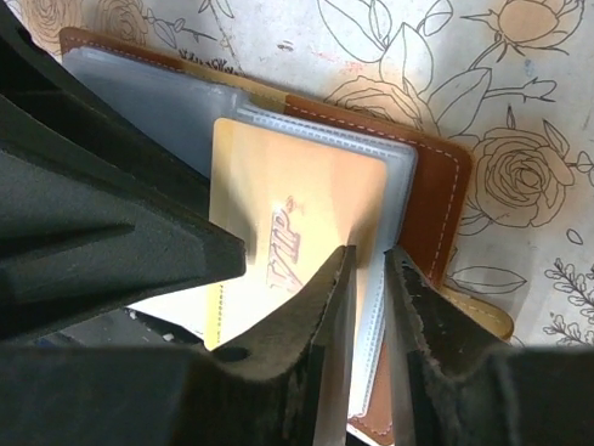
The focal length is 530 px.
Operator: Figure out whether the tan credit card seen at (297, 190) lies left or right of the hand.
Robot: My answer: left.
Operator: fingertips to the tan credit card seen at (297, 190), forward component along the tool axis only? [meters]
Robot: Approximately 0.017 m.
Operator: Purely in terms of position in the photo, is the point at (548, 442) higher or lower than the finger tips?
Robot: The point at (548, 442) is lower in the photo.
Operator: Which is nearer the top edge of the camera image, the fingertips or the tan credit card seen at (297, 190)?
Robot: The tan credit card seen at (297, 190) is nearer the top of the camera image than the fingertips.
